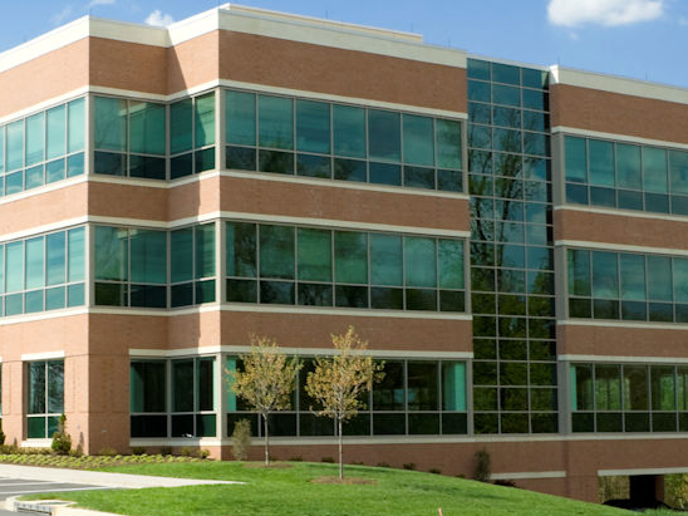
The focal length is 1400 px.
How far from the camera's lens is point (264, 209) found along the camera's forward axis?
3874 cm

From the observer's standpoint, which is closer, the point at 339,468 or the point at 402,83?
the point at 339,468

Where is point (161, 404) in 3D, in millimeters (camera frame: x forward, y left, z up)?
(39407, 5177, -4166)

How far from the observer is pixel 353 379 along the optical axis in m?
35.3

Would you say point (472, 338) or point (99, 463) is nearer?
point (99, 463)

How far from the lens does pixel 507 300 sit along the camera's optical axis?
45677 mm

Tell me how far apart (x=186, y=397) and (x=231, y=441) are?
2541 mm

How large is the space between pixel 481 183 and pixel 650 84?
8.50m

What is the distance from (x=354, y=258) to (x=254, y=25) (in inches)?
286

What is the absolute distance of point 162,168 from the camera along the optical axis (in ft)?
131

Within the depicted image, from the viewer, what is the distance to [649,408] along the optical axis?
160 feet

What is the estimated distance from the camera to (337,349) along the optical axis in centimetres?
3875

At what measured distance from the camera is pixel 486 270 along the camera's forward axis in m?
45.3

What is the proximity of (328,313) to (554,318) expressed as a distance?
10421 mm

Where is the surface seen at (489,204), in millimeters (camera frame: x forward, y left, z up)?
(45674, -4682, 1752)

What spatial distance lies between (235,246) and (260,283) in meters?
1.25

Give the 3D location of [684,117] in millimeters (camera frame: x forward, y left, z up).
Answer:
(50771, -12141, 5027)

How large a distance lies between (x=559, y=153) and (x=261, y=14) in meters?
11.8

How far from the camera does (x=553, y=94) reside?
47675mm

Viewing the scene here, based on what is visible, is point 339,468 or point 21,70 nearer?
point 339,468

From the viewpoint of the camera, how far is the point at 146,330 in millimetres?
39144
